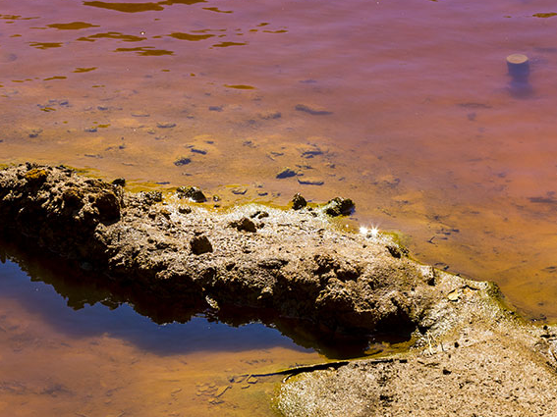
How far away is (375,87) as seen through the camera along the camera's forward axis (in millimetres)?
6829

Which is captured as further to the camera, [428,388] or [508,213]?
[508,213]

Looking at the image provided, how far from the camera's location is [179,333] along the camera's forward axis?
407 centimetres

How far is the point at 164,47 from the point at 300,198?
10.8 feet

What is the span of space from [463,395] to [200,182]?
266cm

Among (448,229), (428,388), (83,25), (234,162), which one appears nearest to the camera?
(428,388)

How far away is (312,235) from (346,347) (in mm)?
808

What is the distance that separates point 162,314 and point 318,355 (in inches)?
35.6

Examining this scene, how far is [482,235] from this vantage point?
15.6 ft

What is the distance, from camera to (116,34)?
25.9 feet

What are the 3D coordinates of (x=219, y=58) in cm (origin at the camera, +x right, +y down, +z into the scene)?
(-54, -139, 740)

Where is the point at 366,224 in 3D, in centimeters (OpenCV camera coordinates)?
(55, 10, 486)

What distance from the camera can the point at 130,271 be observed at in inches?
171

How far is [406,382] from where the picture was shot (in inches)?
136

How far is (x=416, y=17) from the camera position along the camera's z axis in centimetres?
804

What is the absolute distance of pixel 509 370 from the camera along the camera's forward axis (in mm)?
3459

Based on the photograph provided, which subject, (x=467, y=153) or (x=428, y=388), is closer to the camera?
(x=428, y=388)

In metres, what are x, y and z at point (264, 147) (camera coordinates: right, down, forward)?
(-0.10, -0.45, 5.91)

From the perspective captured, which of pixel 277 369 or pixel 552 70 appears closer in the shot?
pixel 277 369

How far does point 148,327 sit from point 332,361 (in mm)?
1016

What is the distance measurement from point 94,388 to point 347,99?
12.0 feet

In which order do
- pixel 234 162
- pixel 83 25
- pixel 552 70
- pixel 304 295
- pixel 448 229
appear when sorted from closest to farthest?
pixel 304 295 < pixel 448 229 < pixel 234 162 < pixel 552 70 < pixel 83 25

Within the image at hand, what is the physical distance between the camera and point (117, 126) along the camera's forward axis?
6265 millimetres
